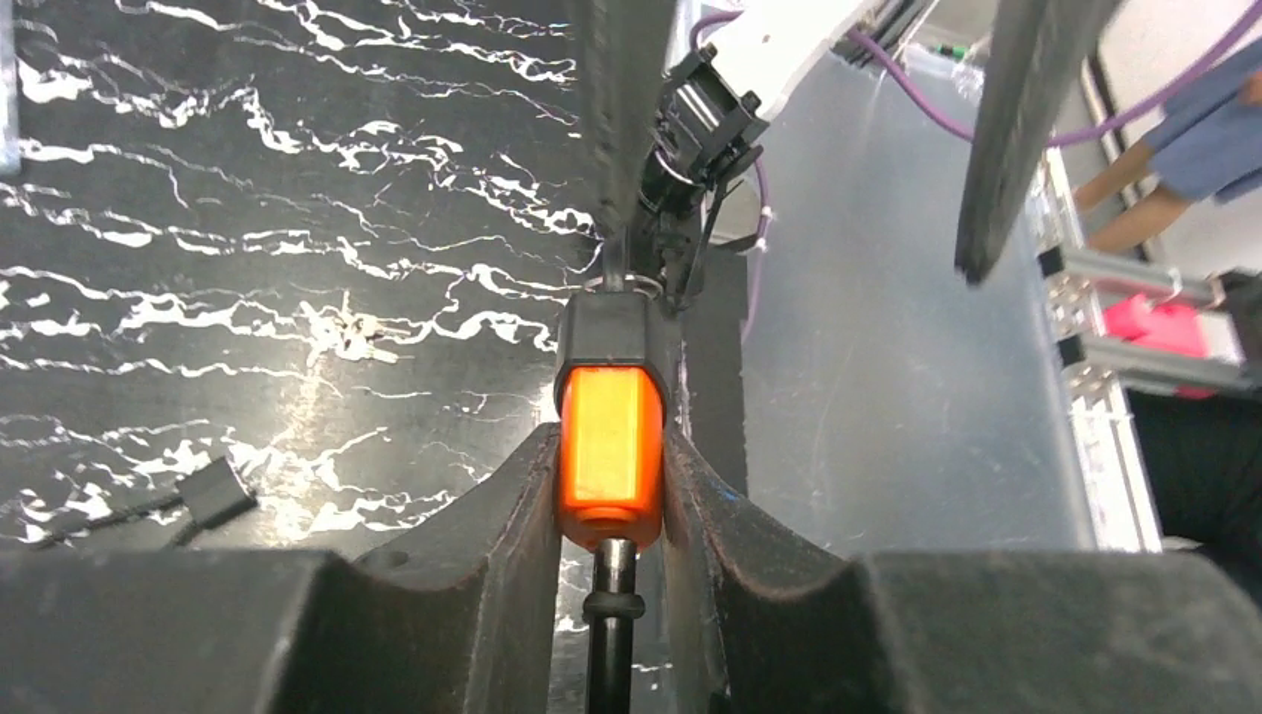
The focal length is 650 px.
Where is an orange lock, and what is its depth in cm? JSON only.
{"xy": [610, 402], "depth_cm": 11.4}
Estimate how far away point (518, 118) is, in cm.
56.4
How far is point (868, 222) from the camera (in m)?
0.659
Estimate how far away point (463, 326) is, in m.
0.489
